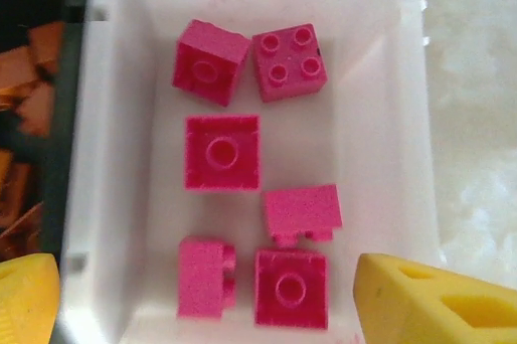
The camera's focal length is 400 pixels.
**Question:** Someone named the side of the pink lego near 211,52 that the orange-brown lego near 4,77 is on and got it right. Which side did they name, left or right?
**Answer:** left

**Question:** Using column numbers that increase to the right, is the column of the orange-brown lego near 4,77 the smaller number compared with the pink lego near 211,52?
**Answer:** yes

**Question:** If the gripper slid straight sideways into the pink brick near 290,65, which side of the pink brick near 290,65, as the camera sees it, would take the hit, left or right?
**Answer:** left

